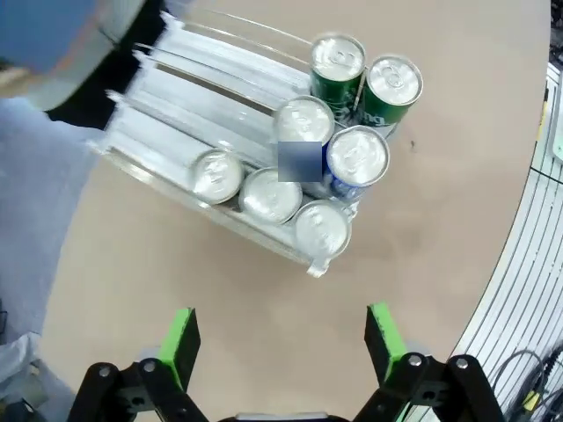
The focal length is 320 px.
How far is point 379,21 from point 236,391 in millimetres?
578

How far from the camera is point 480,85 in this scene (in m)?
0.381

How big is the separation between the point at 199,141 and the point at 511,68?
1.646 ft

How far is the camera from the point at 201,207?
40.9cm

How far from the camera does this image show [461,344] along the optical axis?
492mm

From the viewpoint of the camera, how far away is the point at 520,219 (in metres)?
0.496

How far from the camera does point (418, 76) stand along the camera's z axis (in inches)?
9.91

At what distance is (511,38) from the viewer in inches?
14.87

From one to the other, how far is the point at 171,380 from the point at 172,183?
35.6 cm

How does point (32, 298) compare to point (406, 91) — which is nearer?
point (406, 91)

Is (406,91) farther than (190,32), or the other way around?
(190,32)

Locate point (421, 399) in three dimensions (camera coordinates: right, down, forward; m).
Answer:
(0.049, 0.066, 0.091)

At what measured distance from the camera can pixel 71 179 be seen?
4.605ft

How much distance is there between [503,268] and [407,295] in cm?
28.2

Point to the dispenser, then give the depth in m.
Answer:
(194, 83), 0.414 m

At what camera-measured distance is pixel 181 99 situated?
1.359ft

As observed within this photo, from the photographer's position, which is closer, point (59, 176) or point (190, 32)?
point (190, 32)

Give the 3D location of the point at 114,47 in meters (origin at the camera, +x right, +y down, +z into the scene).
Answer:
(-0.285, -0.280, 0.431)
